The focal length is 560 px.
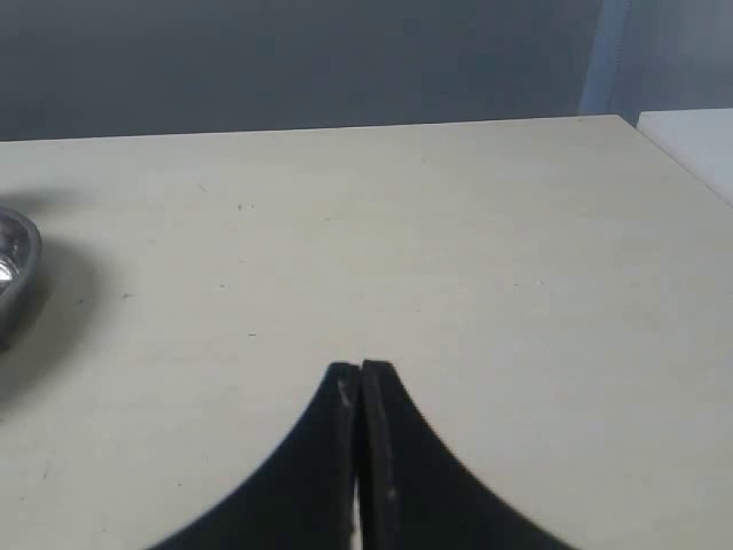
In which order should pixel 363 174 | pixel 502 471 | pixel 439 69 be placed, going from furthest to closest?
pixel 439 69, pixel 363 174, pixel 502 471

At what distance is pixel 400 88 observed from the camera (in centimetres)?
77.9

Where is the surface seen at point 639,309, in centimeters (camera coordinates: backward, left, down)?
(-40.0, -19.3, 4.1)

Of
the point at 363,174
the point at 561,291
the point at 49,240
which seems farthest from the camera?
the point at 363,174

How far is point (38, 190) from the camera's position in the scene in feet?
1.819

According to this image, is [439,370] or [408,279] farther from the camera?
[408,279]

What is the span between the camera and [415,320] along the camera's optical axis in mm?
396

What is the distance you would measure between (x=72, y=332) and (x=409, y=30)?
0.557 m

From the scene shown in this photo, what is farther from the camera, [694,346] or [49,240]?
[49,240]

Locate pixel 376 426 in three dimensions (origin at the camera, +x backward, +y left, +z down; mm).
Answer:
(-90, -2, 28)

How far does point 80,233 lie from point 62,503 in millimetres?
265

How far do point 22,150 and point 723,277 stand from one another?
0.690m

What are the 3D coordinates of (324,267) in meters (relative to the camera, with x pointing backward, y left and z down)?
(-0.448, 0.032, 0.013)

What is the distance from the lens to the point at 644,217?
1.630 ft

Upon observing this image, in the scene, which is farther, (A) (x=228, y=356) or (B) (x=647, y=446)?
(A) (x=228, y=356)

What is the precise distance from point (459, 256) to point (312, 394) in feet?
0.583

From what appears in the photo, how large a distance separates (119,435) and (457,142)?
0.449 meters

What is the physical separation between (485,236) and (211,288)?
22.8cm

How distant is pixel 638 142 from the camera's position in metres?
0.616

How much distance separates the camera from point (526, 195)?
0.531 meters

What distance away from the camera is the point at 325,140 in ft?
2.098

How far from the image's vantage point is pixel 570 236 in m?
0.476

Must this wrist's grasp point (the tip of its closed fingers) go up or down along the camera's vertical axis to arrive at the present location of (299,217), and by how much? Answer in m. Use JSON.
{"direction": "up", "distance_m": 0.062}

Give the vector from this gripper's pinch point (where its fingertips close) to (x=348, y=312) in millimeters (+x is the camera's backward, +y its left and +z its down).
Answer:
(-284, 11, 12)

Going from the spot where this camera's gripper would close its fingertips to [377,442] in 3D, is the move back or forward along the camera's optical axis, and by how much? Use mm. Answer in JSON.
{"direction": "back", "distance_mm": 35}

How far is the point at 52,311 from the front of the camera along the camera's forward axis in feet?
1.349

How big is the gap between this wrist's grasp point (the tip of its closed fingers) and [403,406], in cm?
2.6
